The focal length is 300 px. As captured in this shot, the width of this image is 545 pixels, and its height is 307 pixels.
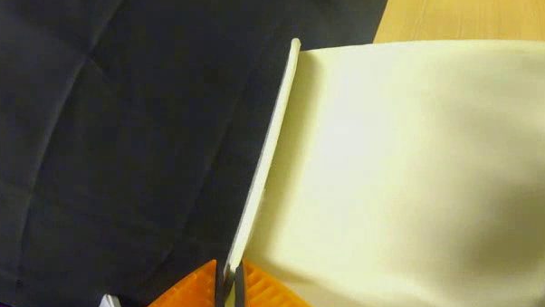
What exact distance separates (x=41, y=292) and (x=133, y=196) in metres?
0.437

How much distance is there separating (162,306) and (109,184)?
56.4 cm

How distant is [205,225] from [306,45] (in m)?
0.603

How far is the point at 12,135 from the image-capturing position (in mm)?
423

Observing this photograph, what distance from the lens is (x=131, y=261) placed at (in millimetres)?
645

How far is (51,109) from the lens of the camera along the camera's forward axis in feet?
1.511

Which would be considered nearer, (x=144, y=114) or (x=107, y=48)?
(x=107, y=48)

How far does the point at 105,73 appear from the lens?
506 millimetres

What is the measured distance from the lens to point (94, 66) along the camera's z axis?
488 mm

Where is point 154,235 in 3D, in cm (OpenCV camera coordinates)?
(-28.2, 23.5, 66.0)

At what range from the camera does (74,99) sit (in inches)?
19.02

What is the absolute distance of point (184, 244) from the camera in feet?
2.338

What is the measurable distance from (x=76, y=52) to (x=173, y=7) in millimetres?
233

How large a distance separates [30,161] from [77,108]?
0.548 feet

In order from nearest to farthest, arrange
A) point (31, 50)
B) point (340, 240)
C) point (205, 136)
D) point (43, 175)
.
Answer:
point (340, 240), point (31, 50), point (43, 175), point (205, 136)

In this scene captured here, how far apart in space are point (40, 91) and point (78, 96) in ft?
0.276

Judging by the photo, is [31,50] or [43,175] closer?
[31,50]

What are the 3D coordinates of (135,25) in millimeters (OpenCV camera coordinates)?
(-272, -303, 509)

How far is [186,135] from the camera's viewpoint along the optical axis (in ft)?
2.095

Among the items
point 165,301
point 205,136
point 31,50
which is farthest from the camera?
point 205,136

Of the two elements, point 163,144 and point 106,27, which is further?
point 163,144

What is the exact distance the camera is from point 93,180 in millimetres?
548

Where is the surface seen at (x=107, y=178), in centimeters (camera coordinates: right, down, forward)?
(-35.0, 6.5, 56.3)
